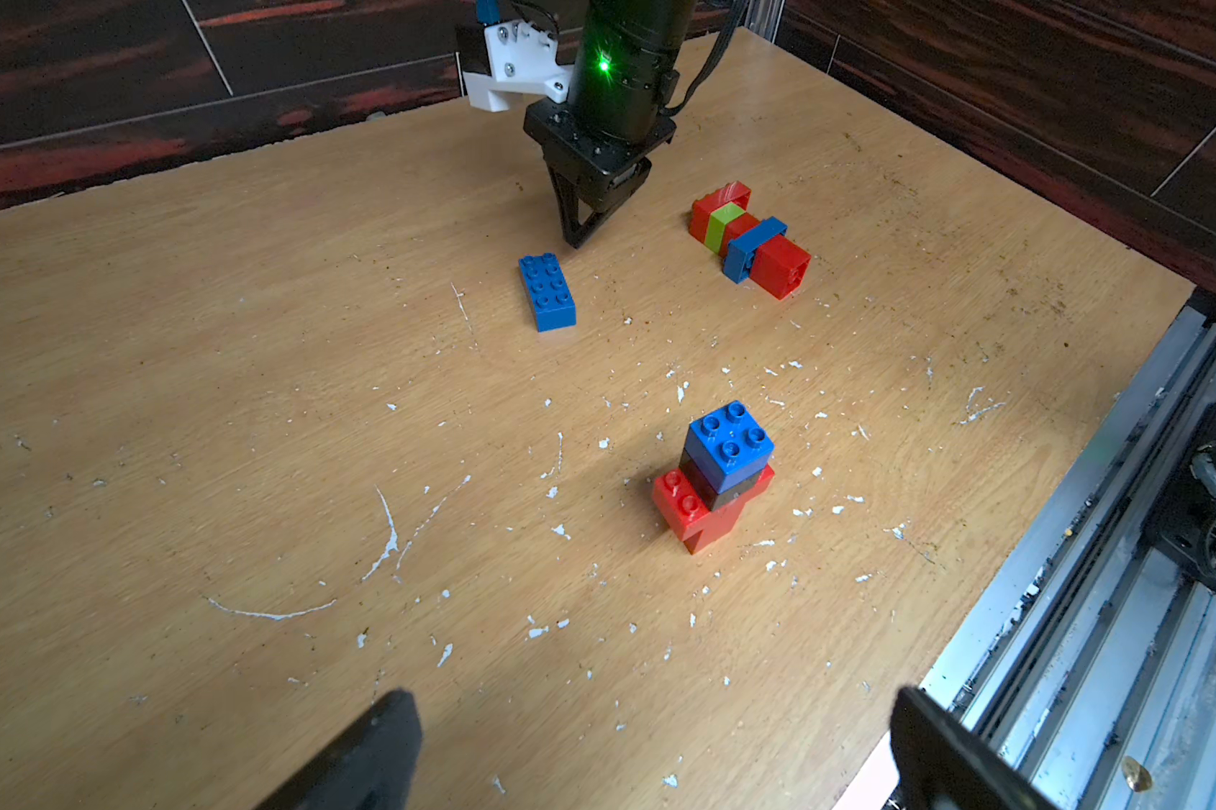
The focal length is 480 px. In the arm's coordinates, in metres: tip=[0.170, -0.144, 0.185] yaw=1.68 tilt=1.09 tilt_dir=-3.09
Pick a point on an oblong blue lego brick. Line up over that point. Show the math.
Oblong blue lego brick: pixel (744, 247)
Where the gripper would land: (601, 764)
Error right in the picture ≈ 0.108 m
Error up in the picture ≈ 0.360 m
Picture right, in the arm's axes = (cos(yaw), sin(yaw)) = (cos(1.68), sin(1.68)) = (-0.109, 0.994)
Picture up, in the arm's axes = (-sin(yaw), cos(yaw)) = (-0.994, -0.109)
Move = error right · picture right + error up · picture up = 0.108 · (-0.109, 0.994) + 0.360 · (-0.994, -0.109) = (-0.370, 0.068) m
Target = tip + move = (0.170, -0.144) + (-0.370, 0.068) = (-0.200, -0.076) m
Length of the move = √((-0.370)² + 0.068²) = 0.376 m
Already lined up (within 0.02 m)? 0.376 ≥ 0.02, so no
